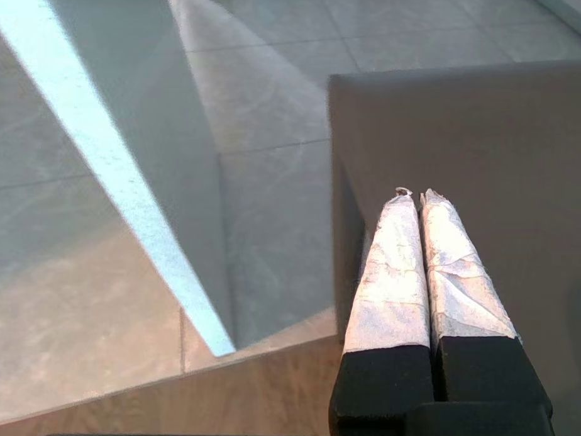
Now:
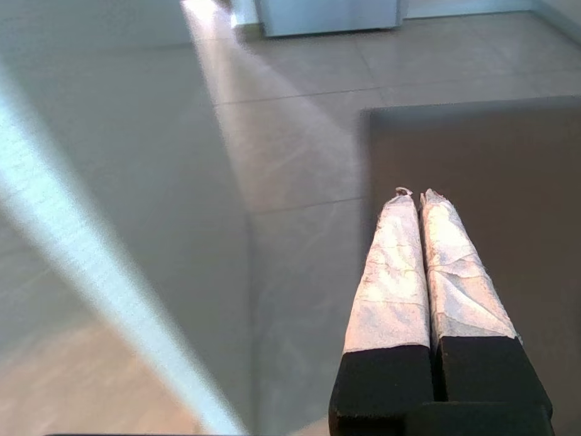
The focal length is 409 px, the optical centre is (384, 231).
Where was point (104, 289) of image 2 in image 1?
[110, 168]
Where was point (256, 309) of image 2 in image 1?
[230, 237]
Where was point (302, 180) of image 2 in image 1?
[269, 123]
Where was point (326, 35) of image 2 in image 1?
out of view
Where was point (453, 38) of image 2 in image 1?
out of view
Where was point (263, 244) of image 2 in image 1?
[234, 181]
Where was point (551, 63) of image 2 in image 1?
[507, 17]
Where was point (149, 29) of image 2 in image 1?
out of view
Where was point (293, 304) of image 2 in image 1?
[264, 232]
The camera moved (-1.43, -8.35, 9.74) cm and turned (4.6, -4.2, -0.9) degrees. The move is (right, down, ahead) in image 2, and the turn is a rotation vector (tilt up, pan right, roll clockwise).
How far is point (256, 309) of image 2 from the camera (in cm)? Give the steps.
In image 1: (230, 237)
Lens distortion: small
With the camera's turn undone = (230, 237) rotated by (-4.6, 4.2, 0.9) degrees = (263, 267)
Parallax in y = 267 - 309 = -42 px
Pixels from centre = 267 - 231 = 36 px
Depth = (focal length · move down - pixels from centre · move ahead) / parallax = (409 · (-8.35) - 36 · 9.74) / (-42) = (-3415.15 - 350.64) / (-42) = -3765.79 / (-42) = 89.7 cm
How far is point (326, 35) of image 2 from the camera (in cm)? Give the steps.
In image 1: out of view, so can't triangulate
Depth by eye ≈ 189.1 cm
